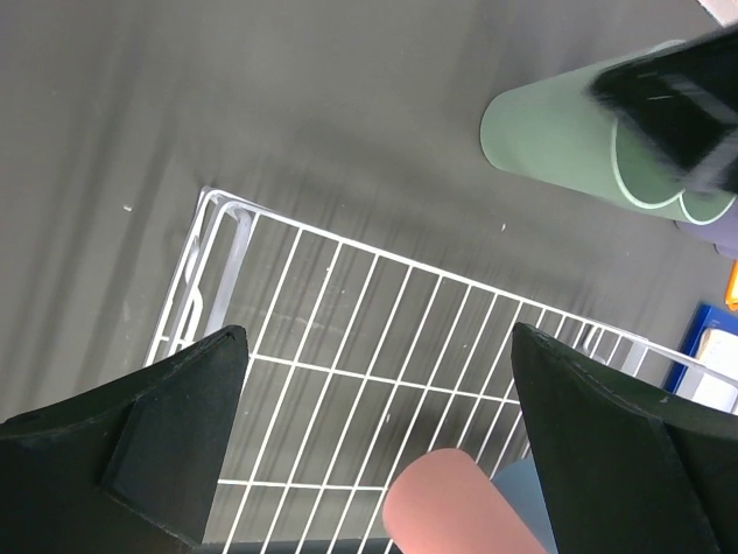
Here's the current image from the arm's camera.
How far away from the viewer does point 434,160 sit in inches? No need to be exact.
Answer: 13 in from the camera.
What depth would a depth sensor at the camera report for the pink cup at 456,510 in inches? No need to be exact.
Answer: 12 in, roughly.
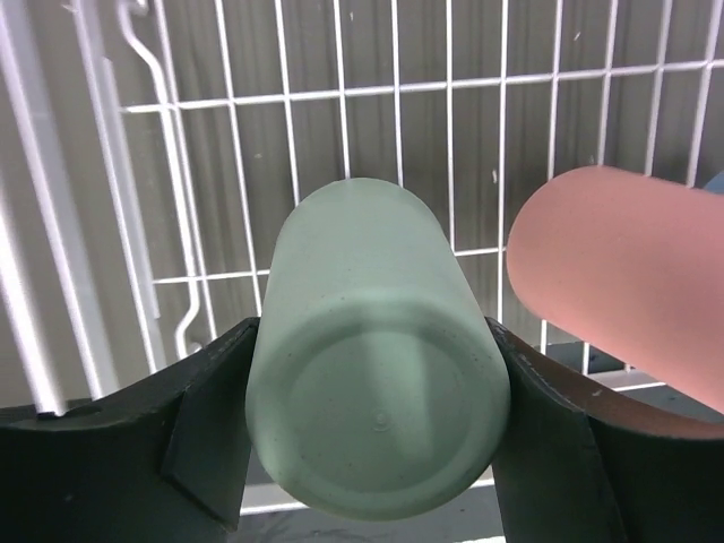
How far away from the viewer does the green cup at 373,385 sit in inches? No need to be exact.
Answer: 4 in from the camera.
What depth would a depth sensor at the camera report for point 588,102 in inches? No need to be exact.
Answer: 10 in, roughly.
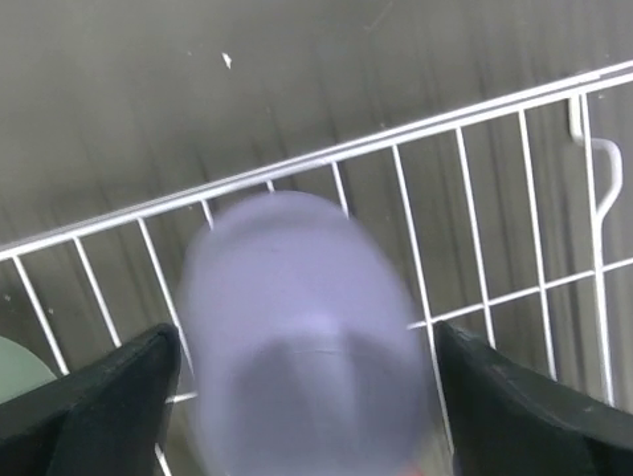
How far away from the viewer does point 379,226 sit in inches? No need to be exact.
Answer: 10 in from the camera.
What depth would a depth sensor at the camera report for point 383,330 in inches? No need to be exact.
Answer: 5 in, roughly.
